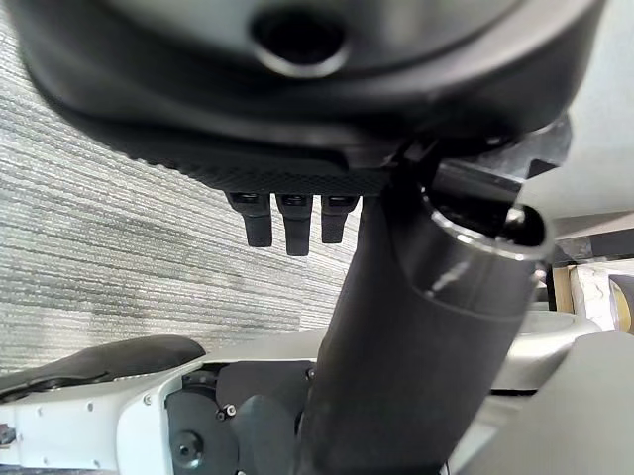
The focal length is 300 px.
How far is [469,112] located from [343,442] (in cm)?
8.6

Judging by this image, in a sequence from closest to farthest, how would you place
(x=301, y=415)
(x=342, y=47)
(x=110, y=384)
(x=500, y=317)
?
(x=342, y=47) → (x=500, y=317) → (x=301, y=415) → (x=110, y=384)

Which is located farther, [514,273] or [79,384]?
[79,384]

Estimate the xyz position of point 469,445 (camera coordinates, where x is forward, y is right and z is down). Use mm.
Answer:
(93, 42, 61)

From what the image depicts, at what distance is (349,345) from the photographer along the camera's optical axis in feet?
0.260

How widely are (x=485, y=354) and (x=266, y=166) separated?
6.3cm

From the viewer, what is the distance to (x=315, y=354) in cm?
13.4

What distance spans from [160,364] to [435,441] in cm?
23.9

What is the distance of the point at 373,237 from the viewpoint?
7.3 cm

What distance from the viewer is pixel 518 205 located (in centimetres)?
6.4

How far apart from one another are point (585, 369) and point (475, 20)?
4.61 inches

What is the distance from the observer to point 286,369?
129 mm

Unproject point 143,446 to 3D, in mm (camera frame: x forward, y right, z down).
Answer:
(137, -86, 90)

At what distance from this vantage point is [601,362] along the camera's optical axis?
10.6cm

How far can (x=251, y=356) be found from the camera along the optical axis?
0.137 meters

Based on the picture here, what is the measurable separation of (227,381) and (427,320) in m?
0.104

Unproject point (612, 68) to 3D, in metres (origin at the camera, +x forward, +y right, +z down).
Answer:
(0.485, 0.458, -0.295)

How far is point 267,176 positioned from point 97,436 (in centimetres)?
17.4

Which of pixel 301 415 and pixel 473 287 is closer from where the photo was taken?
pixel 473 287

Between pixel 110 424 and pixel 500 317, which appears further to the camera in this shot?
pixel 110 424

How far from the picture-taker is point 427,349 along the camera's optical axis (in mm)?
68

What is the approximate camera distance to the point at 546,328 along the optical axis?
139 mm

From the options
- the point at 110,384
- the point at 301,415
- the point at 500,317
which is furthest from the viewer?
the point at 110,384
